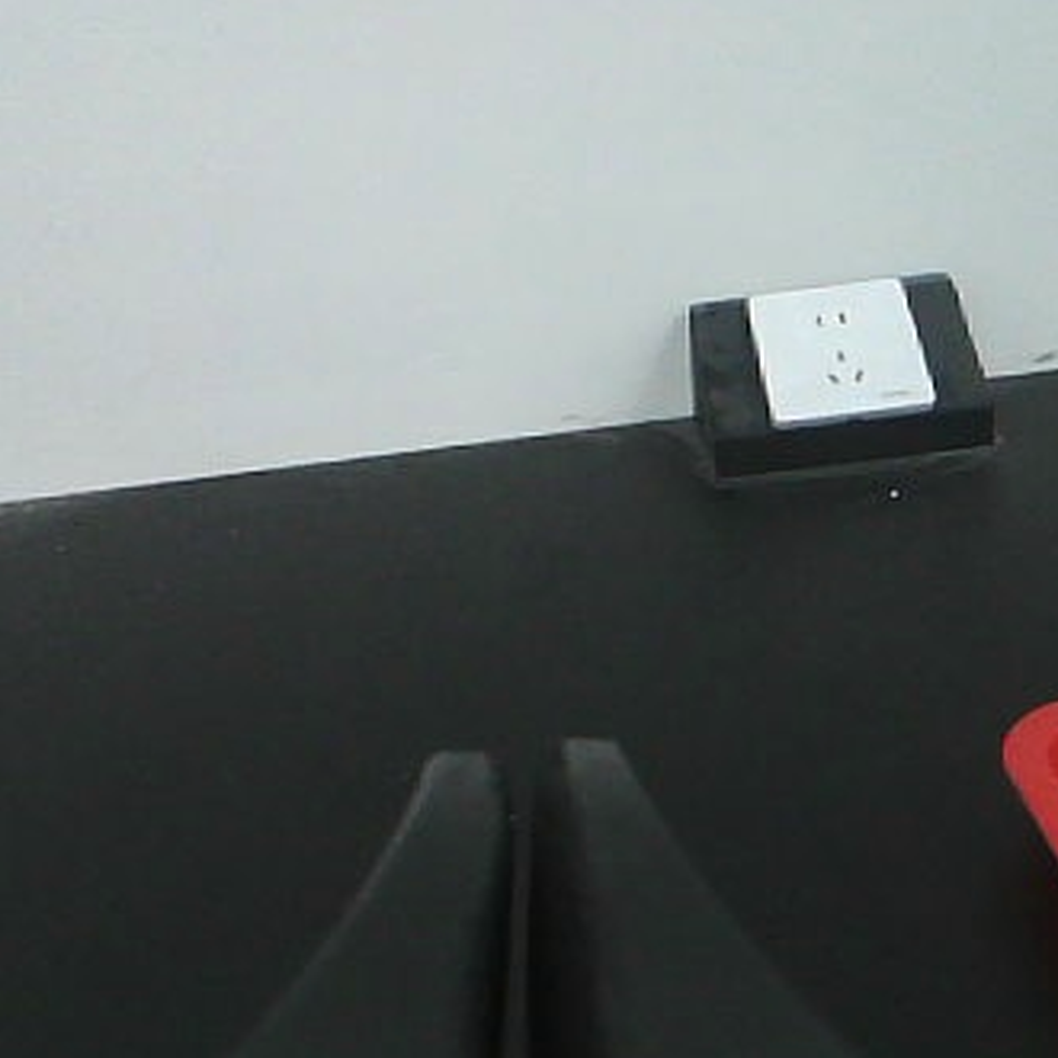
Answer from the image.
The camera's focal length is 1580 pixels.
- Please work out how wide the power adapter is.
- 5.8 in
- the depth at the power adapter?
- 32.8 in
